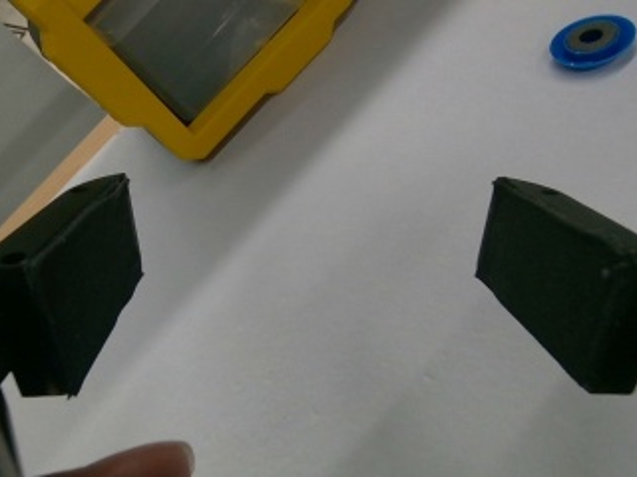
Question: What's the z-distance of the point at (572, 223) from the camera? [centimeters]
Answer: 8.0 centimetres

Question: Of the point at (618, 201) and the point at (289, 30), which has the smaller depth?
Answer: The point at (618, 201)

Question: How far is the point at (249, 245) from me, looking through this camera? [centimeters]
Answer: 22.6 centimetres

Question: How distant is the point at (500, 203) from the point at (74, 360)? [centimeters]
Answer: 9.2 centimetres

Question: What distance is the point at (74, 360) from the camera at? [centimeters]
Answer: 7.3 centimetres

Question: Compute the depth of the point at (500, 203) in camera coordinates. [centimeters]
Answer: 9.8 centimetres

